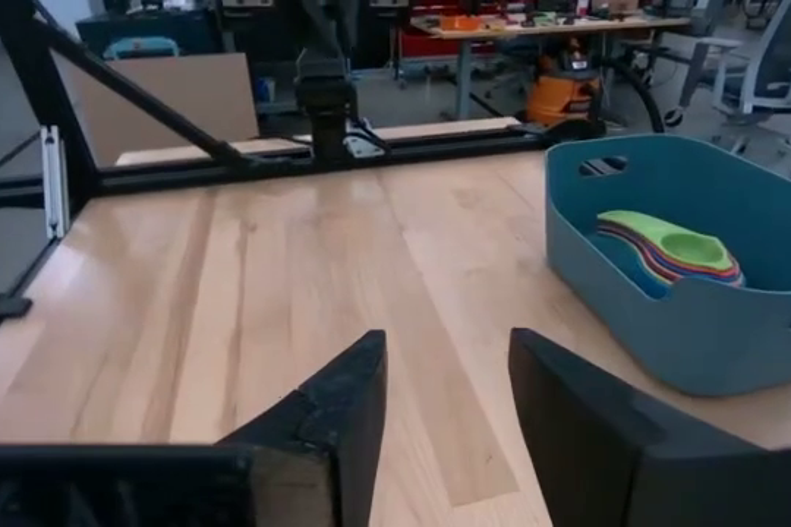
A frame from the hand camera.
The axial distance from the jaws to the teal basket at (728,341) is 18.8 centimetres.
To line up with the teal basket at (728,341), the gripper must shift right.
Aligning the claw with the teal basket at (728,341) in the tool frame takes 21.4 centimetres to the right and 10.6 centimetres down.
